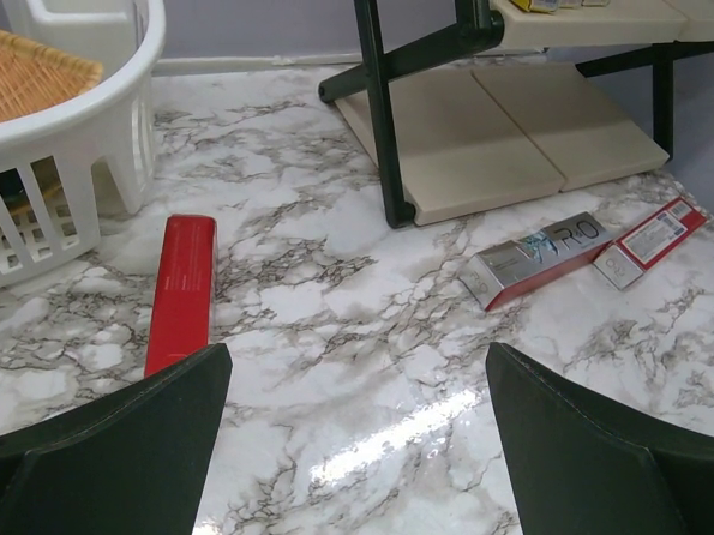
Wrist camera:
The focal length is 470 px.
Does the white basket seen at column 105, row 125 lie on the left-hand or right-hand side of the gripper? Left, that's it.
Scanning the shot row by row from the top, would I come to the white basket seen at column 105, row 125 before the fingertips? Yes.
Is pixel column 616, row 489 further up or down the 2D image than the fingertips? In the 2D image, pixel column 616, row 489 appears further down.
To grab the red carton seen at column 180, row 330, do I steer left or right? Left for the red carton seen at column 180, row 330.
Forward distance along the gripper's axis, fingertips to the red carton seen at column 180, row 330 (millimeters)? 116 mm ahead.
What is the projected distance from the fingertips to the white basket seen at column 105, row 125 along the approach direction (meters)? Roughly 0.212 m ahead of the tips.
